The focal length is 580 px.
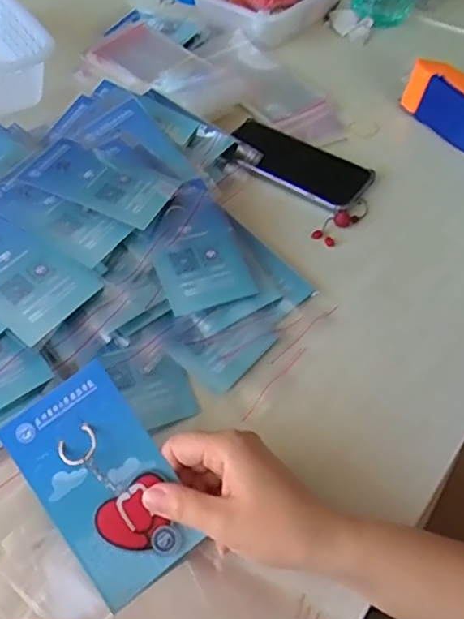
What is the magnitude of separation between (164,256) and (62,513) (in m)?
0.222

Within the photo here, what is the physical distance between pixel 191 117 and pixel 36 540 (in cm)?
45.1

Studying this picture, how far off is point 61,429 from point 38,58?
0.495 metres

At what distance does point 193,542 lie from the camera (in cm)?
39.3

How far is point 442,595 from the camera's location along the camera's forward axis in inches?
14.05

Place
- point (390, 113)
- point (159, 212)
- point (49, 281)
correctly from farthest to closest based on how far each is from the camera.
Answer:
point (390, 113)
point (159, 212)
point (49, 281)

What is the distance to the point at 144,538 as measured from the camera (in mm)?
387

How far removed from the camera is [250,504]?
36.0 cm

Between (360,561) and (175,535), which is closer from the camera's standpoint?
(360,561)

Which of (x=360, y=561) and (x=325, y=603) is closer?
(x=360, y=561)

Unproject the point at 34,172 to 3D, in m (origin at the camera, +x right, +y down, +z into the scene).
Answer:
(-0.188, -0.130, 0.529)

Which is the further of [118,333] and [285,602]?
[118,333]

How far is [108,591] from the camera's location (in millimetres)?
380

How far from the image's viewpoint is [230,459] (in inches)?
14.59

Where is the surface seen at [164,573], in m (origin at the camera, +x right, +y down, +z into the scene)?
(-0.044, 0.166, 0.389)

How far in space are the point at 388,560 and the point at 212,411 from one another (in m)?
0.163

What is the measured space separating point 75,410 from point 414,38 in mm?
845

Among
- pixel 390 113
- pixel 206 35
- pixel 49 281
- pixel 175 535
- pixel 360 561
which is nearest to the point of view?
pixel 360 561

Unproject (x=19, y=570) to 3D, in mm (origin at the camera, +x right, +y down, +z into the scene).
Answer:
(-138, 166, 386)

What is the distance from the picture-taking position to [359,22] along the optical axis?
0.848m

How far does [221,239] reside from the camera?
536 millimetres

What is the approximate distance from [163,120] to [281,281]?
23.6cm

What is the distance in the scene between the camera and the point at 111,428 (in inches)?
15.39
